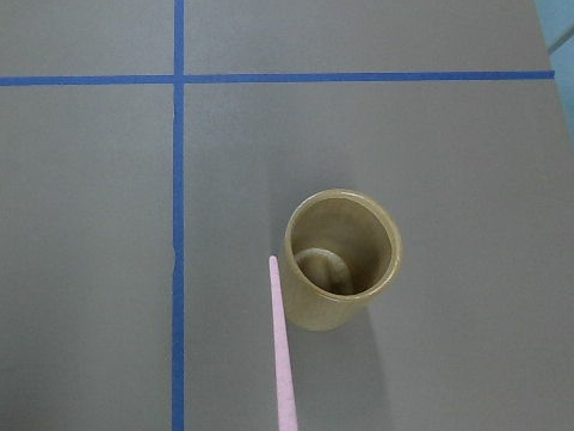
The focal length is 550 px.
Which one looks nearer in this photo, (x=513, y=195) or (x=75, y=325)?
(x=75, y=325)

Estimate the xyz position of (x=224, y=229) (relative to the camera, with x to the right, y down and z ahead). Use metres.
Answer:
(-0.058, 0.013, 0.514)

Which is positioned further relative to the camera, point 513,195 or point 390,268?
point 513,195

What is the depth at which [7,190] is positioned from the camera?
50.5 cm

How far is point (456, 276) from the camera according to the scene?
52.2 cm

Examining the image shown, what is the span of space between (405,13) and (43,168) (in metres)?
0.42

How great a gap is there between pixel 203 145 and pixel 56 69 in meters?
0.17

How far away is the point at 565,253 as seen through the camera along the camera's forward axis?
21.33 inches

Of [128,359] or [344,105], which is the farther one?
[344,105]

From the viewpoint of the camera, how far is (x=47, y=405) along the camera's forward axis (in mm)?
444

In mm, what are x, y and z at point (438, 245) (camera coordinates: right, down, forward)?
(143, 28, 532)

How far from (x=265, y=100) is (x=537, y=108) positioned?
0.28 meters

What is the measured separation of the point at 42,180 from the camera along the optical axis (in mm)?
512

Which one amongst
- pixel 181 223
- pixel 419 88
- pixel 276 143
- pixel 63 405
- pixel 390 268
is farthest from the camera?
pixel 419 88

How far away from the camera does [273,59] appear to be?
1.921ft

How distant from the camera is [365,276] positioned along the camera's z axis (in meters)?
0.46

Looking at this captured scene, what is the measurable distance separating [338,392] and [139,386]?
17.0cm

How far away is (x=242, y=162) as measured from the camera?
0.54 m

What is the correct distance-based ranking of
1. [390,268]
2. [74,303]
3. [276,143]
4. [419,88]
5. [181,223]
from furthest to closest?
1. [419,88]
2. [276,143]
3. [181,223]
4. [74,303]
5. [390,268]

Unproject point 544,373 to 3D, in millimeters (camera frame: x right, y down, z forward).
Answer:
(227, 139, 499)

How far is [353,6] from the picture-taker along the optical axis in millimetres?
621

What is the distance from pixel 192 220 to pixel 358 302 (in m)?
0.19

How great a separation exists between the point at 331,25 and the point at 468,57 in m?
0.15
